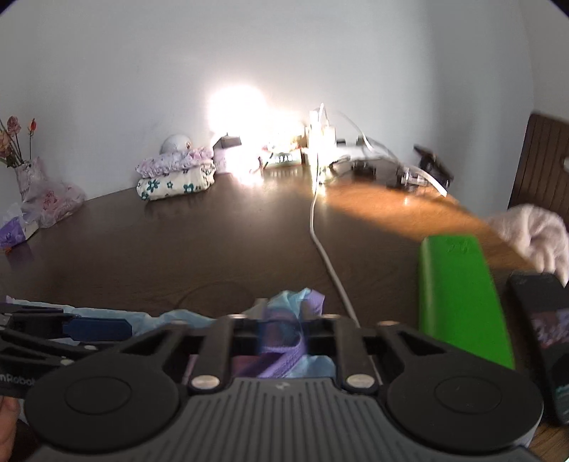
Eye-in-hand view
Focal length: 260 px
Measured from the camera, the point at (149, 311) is 233 mm away.
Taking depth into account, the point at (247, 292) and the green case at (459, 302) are 182 mm apart.
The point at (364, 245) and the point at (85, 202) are 922 mm apart.
